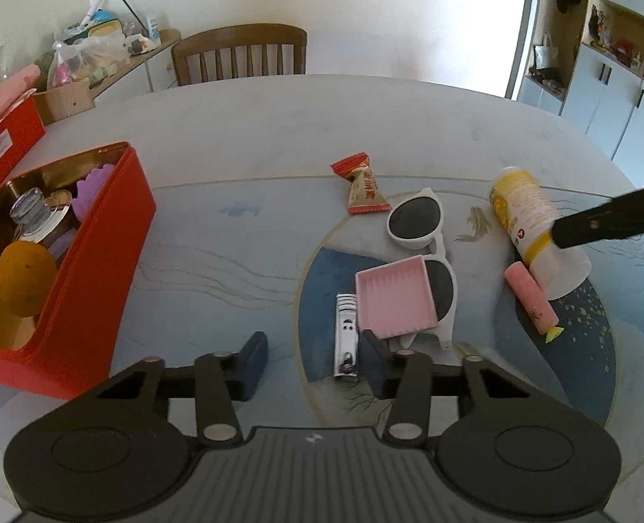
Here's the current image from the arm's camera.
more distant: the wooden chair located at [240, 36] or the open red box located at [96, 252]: wooden chair
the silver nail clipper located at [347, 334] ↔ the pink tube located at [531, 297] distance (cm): 12.6
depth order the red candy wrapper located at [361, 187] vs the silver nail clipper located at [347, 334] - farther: red candy wrapper
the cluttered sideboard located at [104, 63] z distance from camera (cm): 49.0
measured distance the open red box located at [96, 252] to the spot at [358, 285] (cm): 15.7
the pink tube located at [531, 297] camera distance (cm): 17.5
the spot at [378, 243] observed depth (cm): 21.9
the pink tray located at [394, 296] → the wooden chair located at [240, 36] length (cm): 103.9
